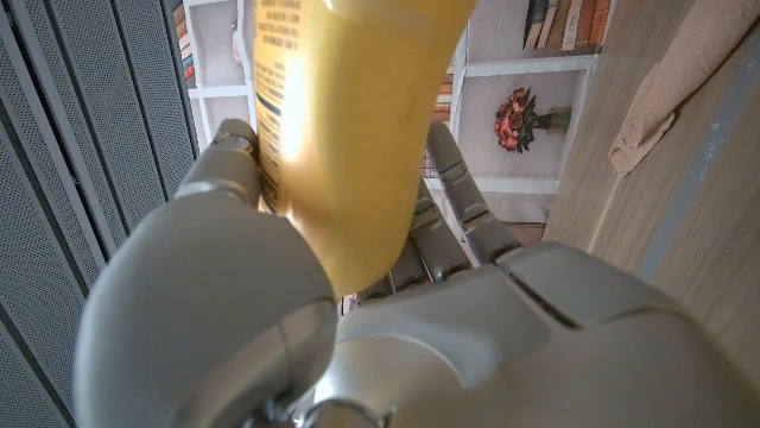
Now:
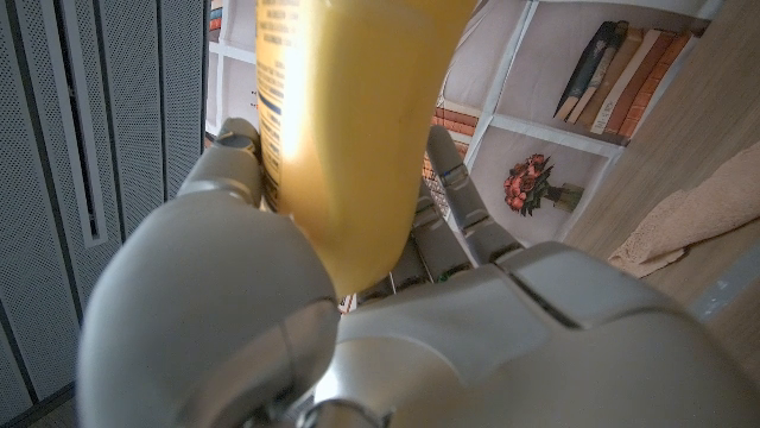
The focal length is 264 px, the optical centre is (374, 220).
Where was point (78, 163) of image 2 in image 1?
[96, 244]
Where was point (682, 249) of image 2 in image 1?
[672, 113]
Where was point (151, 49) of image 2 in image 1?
[136, 120]
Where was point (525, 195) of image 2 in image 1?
[517, 132]
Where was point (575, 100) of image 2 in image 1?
[539, 25]
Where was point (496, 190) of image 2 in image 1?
[488, 137]
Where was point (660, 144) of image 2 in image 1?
[630, 34]
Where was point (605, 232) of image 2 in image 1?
[600, 136]
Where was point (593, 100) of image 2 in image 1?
[556, 19]
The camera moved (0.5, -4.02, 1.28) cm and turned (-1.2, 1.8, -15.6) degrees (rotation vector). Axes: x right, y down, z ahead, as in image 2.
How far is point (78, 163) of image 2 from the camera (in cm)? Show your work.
In image 1: (96, 244)
Lens distortion: small
With the camera's turn undone = (96, 244) rotated by (1.2, -1.8, 15.6) degrees = (82, 160)
Shift in x = 82 - 78 = 4 px, too small to triangulate
Estimated depth ≈ 101.2 cm
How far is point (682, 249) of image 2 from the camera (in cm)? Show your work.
In image 1: (672, 113)
Lens distortion: small, but non-square pixels can throw off triangulation
Estimated depth ≈ 22.4 cm
